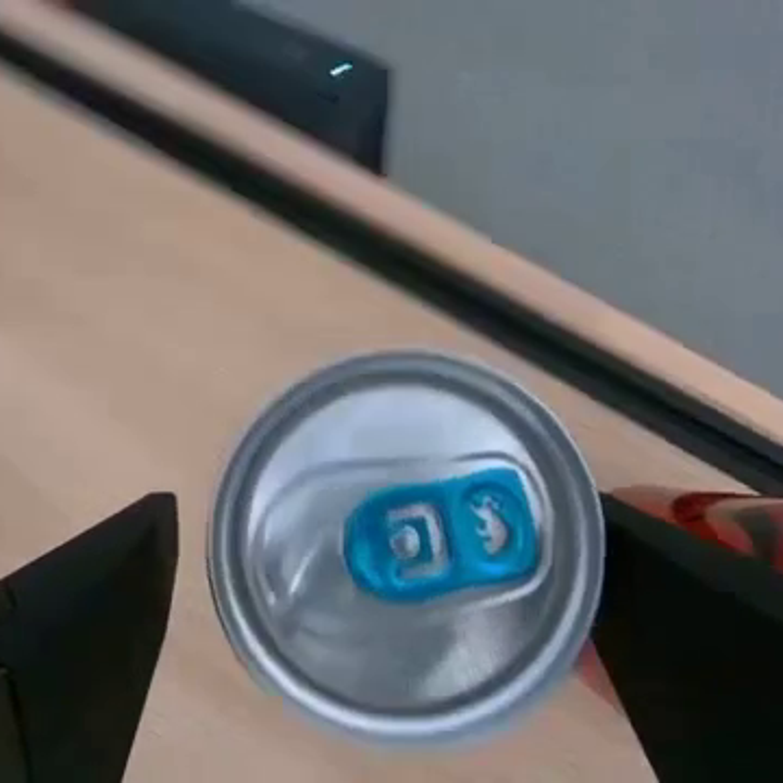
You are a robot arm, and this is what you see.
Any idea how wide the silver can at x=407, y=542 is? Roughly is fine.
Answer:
5 centimetres
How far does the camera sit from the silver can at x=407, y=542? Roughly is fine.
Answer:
9 centimetres
